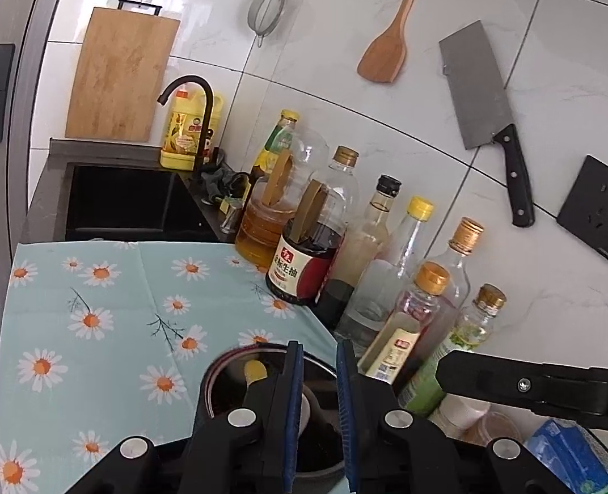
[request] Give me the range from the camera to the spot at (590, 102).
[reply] 10.9 in
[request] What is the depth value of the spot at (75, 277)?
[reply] 17.1 in
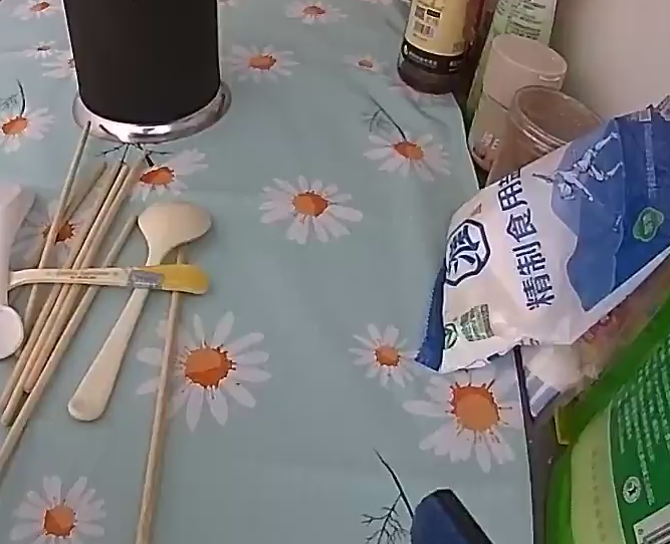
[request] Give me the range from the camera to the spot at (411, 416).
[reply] 11.6 in
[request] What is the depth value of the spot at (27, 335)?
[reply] 11.3 in
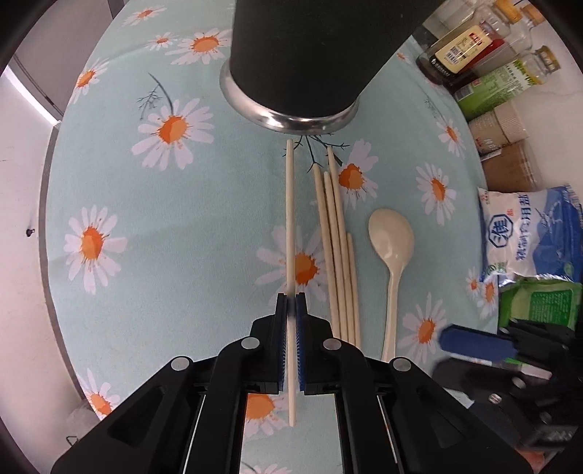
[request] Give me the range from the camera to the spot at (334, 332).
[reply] 5.7 in
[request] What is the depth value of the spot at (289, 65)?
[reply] 3.7 in
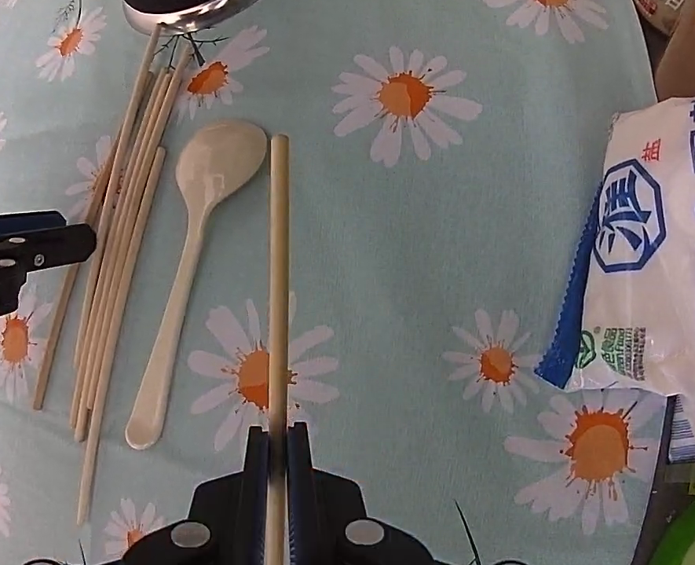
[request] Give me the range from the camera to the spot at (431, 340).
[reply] 7.0 in
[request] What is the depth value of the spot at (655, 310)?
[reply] 5.2 in
